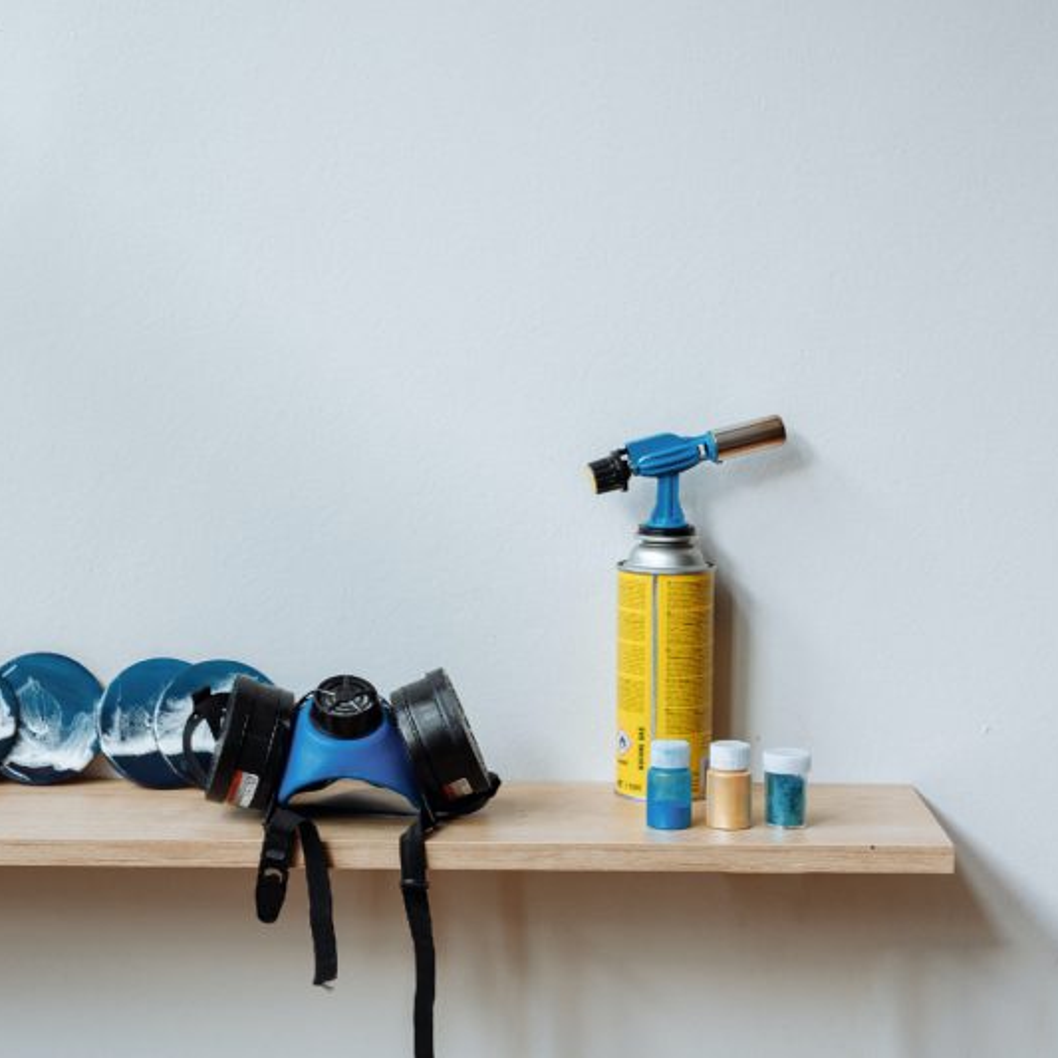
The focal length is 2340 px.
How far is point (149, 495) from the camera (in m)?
1.70
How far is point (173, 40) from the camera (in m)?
1.67
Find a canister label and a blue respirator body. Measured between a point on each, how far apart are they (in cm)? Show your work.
Canister label: at (663, 671), depth ≈ 160.2 cm
Blue respirator body: at (346, 745), depth ≈ 156.7 cm
Difference across the image ≈ 22.3 cm
Depth difference = 160.2 - 156.7 = 3.5 cm
Straight-line distance = √(difference across the image² + depth difference²) = √(22.3² + 3.5²) = 22.6 cm
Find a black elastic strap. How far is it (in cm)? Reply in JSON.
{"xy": [314, 886], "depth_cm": 153.3}
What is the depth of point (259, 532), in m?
1.70
